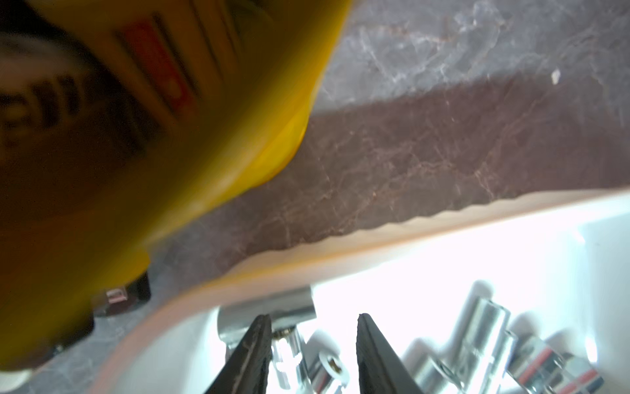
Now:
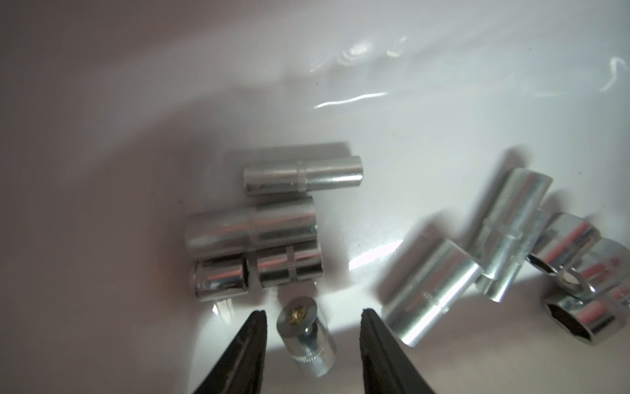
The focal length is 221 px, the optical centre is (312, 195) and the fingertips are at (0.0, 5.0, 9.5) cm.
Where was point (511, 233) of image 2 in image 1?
[482, 356]
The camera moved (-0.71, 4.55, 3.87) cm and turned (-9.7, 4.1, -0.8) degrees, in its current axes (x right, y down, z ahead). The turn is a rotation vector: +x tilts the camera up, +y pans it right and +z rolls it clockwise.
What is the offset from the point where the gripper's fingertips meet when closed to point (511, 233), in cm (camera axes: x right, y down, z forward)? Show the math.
Same point in image 1: (482, 356)
Lens distortion: small
Corrected for the turn = (482, 356) rotated by (9.7, -4.1, 0.8) degrees = (442, 301)
Disparity in x = 442 - 511 = -69 px
Pixels from centre = 442 - 312 = 130 px
Depth = (focal length * move right - pixels from centre * move ahead) / disparity = (221 * (-0.71) - 130 * 3.87) / (-69) = (-156.91 - 503.1) / (-69) = -660.01 / (-69) = 9.6 cm
Right of the camera = (x - centre x) * depth / focal length = (511 - 312) * 9.6 / 221 = 8.6 cm
Down from the camera = (y - centre y) * depth / focal length = (233 - 195) * 9.6 / 221 = 1.7 cm
From the fingertips = (right, down, depth) - fingertips = (8.6, 1.7, 9.6) - (0.0, 5.0, 9.5) = (8.6, -3.3, 0.1) cm
If I closed now, would that point be between the fingertips? no
